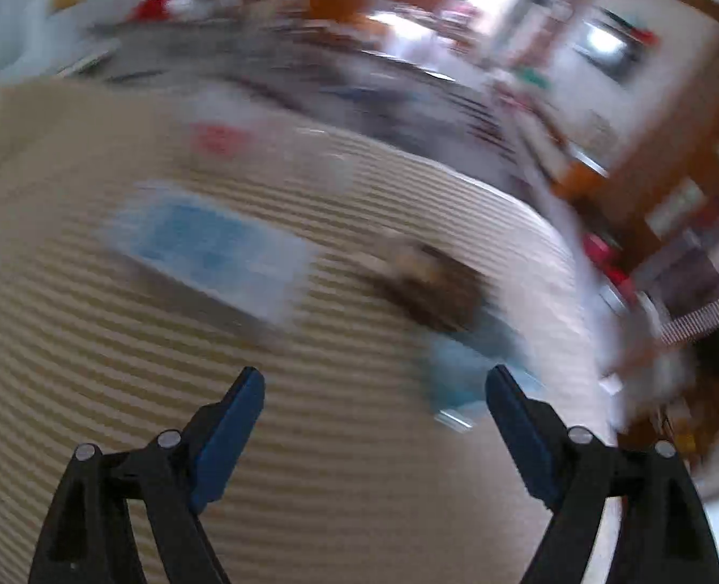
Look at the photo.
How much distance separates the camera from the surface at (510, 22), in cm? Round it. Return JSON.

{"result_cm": 308}

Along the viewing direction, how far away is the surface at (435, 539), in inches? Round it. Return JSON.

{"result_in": 6}

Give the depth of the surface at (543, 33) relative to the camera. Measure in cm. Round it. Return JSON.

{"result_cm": 259}

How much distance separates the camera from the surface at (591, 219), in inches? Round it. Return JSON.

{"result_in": 80}

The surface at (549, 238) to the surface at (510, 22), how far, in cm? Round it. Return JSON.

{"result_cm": 499}

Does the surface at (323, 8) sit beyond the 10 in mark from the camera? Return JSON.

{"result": true}

